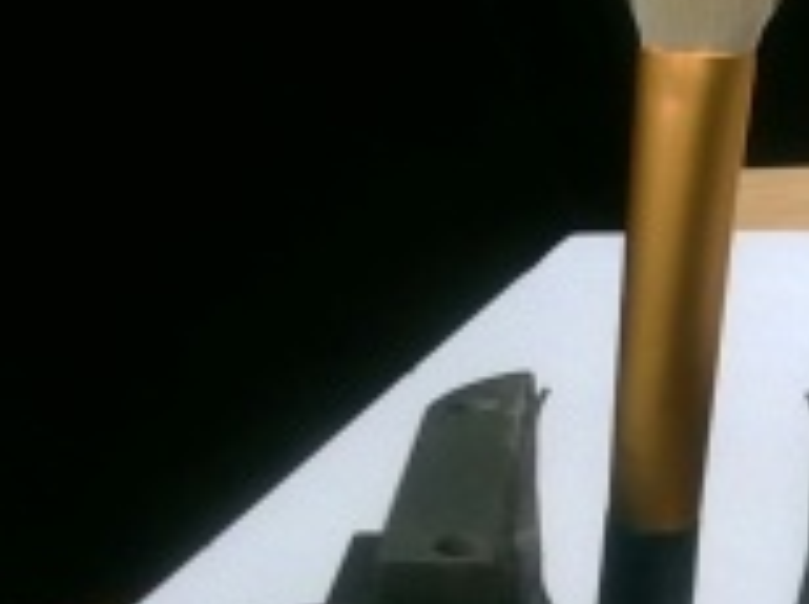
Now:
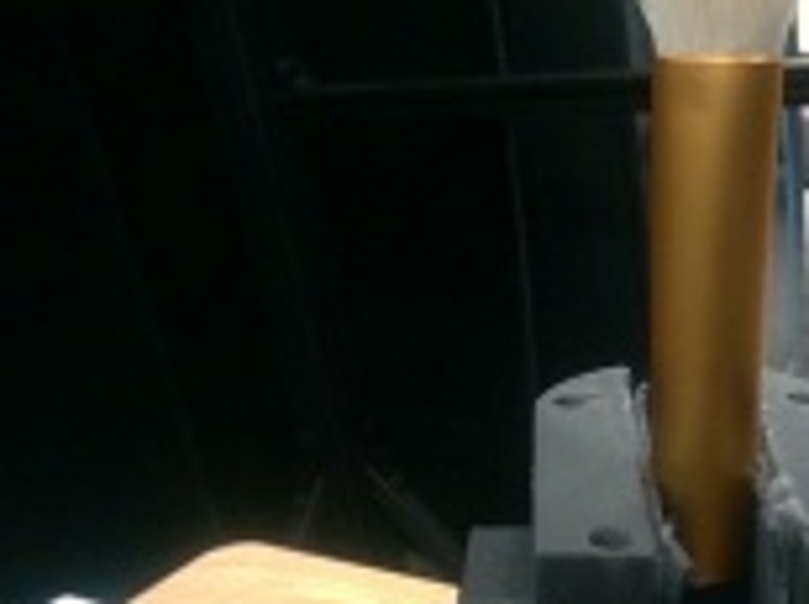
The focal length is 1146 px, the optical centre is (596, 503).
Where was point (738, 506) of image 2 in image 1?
moved
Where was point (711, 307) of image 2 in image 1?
moved
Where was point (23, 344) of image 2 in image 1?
[399, 90]
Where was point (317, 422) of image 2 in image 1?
hidden
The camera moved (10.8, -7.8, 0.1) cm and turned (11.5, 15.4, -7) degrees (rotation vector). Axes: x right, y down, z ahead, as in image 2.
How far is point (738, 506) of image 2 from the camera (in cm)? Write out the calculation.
Match in image 1: it moved, so can't triangulate
Depth by eye ≈ 9.8 cm
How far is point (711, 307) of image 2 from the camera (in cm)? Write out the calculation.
Match in image 1: it moved, so can't triangulate
Depth by eye ≈ 9.2 cm
